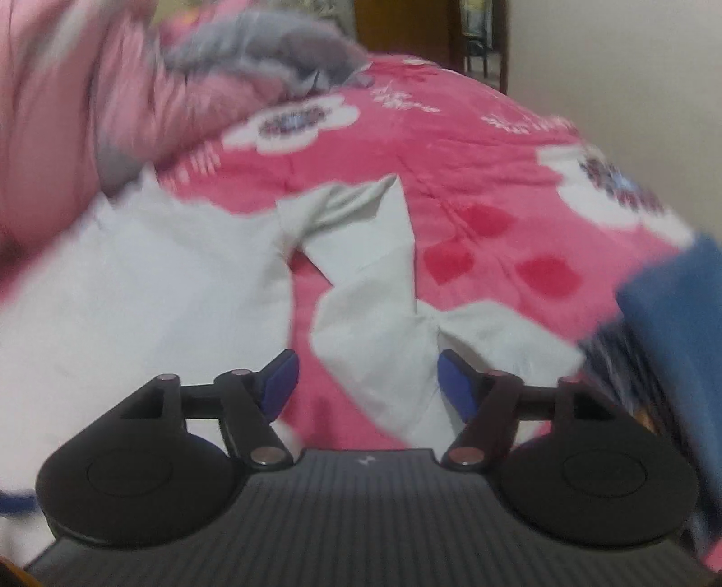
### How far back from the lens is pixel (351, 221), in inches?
About 10.0 in.

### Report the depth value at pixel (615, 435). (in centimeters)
About 5.6 cm.

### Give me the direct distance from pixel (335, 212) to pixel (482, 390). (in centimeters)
About 19.1 cm.

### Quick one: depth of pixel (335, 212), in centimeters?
About 25.0 cm.

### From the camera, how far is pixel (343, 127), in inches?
About 15.6 in.

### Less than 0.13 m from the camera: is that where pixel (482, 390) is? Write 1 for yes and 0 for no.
1

